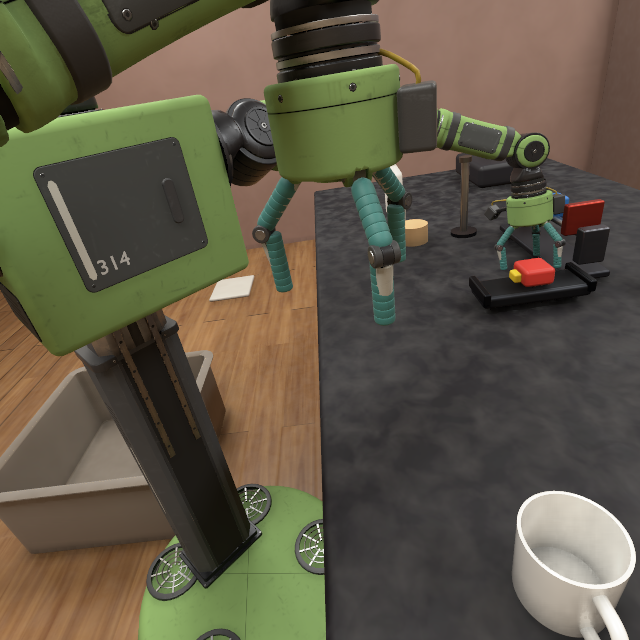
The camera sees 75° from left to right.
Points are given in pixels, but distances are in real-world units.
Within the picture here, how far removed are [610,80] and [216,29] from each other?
9.136 ft

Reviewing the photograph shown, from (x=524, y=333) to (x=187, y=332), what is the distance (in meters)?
2.155

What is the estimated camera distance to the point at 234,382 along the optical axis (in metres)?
2.041

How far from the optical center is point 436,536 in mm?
447

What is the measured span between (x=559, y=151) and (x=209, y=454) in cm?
362.2

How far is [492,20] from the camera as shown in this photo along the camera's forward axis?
2882 millimetres

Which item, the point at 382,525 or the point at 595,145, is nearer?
the point at 382,525

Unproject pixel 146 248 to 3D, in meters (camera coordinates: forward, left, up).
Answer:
(0.488, 0.202, 0.083)

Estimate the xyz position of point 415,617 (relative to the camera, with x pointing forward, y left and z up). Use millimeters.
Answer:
(385, -88, -274)

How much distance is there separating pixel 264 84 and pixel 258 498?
9.563 feet

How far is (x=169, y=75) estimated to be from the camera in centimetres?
300.9

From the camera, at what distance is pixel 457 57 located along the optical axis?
2.987 m

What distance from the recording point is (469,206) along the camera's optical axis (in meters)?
1.365

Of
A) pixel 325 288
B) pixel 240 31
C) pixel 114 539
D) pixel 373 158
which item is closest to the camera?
pixel 373 158

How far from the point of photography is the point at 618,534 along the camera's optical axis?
1.141ft

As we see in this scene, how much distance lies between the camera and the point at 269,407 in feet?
6.054

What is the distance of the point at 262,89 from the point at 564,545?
3337 mm

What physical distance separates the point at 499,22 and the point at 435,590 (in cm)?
357.8

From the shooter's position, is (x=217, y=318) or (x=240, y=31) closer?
(x=217, y=318)

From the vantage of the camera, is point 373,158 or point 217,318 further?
point 217,318

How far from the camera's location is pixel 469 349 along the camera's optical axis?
0.717m

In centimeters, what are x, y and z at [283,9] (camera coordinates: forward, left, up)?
(23.3, 2.0, 17.3)

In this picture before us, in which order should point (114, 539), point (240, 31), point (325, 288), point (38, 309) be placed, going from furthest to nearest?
point (240, 31) → point (114, 539) → point (325, 288) → point (38, 309)
